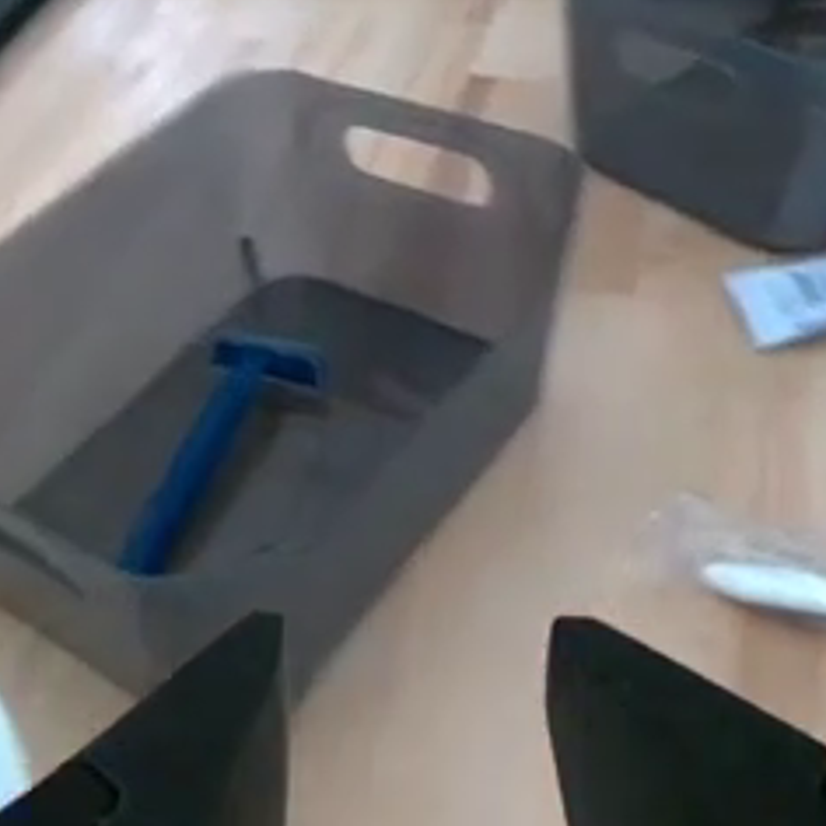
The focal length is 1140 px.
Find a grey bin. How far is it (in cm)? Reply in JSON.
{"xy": [246, 229], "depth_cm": 42.2}
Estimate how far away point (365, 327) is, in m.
0.416
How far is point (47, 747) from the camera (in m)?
0.313
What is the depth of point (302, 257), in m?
0.433
